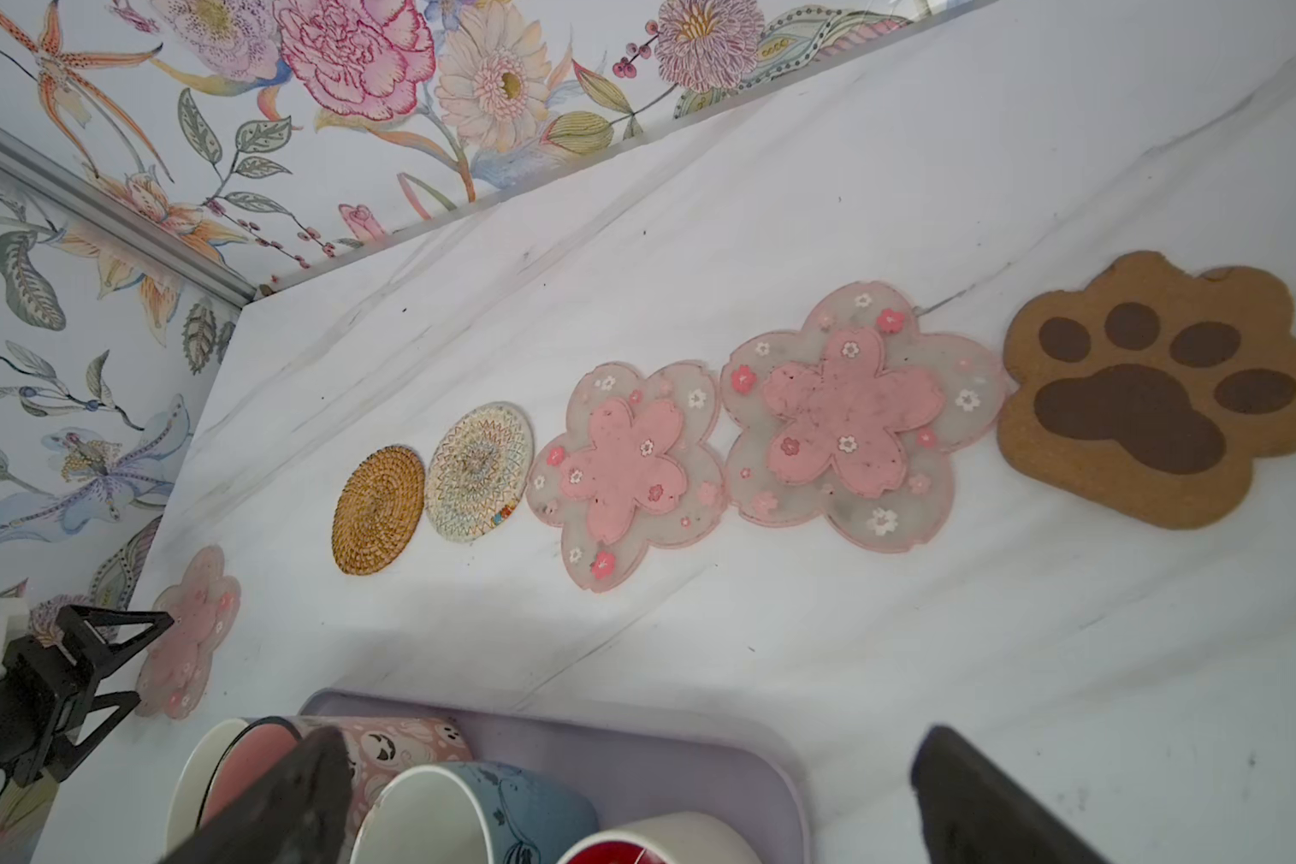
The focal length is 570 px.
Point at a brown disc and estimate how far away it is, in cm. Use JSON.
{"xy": [381, 500], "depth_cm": 49.8}
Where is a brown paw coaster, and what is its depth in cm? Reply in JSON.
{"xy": [1168, 376], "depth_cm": 25.8}
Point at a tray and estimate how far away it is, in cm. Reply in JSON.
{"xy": [643, 775], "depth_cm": 30.4}
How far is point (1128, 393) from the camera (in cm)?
26.4
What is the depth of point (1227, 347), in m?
0.252
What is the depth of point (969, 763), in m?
0.082
